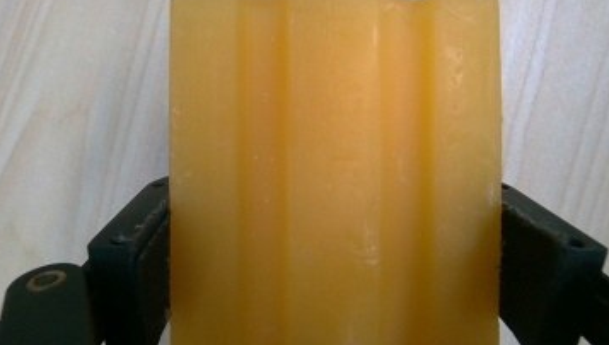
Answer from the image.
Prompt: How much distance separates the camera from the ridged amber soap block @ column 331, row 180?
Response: It's about 7cm away.

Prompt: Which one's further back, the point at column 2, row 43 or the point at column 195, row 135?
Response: The point at column 2, row 43 is farther.

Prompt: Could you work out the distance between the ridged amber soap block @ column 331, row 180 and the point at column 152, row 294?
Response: About 4cm apart.

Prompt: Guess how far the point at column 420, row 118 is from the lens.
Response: Maybe 8cm.

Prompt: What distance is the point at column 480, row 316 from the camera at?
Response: It's roughly 8cm from the lens.

